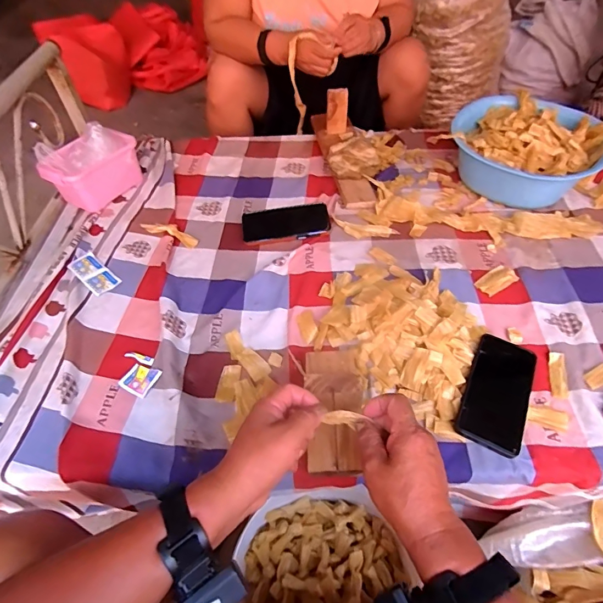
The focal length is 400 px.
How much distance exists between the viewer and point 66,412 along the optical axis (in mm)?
538

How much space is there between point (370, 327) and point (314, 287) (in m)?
0.129

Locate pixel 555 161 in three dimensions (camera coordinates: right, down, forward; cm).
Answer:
(43.0, -23.8, 68.5)

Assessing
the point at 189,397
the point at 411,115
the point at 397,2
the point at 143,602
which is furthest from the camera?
the point at 411,115

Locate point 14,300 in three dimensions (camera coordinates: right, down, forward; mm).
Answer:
(-478, -1, 673)

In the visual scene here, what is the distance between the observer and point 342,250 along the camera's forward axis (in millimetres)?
719

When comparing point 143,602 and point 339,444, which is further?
point 339,444

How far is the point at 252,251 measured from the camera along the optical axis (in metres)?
0.726

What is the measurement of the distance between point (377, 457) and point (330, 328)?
0.253m

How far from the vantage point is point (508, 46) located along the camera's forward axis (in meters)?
1.340

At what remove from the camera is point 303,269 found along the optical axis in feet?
2.274

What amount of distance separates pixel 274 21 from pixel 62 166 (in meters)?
0.583

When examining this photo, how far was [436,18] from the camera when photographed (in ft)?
3.655

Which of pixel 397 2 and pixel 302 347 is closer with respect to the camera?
pixel 302 347

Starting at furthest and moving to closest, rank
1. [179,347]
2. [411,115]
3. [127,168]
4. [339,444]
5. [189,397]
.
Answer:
[411,115]
[127,168]
[179,347]
[189,397]
[339,444]

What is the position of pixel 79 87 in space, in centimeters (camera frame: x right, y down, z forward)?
(-91.4, -88.3, 166.8)

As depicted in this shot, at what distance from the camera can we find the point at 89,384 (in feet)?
1.884

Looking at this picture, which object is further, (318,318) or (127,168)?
(127,168)

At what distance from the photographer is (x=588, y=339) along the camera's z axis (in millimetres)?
575

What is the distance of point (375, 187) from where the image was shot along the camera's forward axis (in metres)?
0.796

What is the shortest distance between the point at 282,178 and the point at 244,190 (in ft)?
0.276

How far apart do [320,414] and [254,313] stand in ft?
0.840
